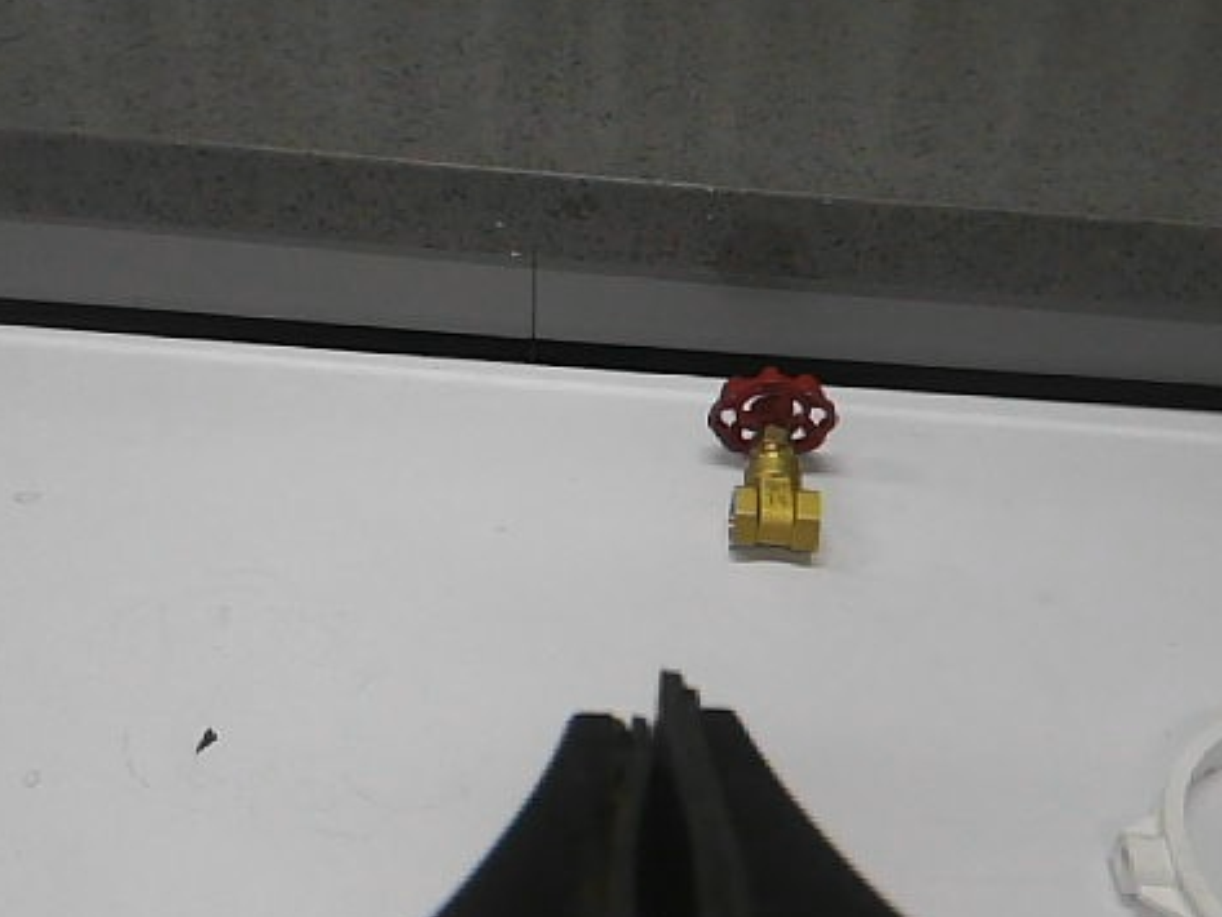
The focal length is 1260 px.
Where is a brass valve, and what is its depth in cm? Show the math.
Location: (776, 417)
Opposite edges: (761, 546), (776, 371)
Size in the image = sqrt((776 - 761)^2 + (546 - 371)^2) = 176 px
True size: about 7.2 cm
Distance from the camera = focal length * true size / size in the image = 1260 * 7.2 / 176 = 51.5 cm
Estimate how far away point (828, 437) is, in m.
0.556
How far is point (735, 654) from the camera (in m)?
0.455
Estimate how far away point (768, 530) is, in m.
0.487
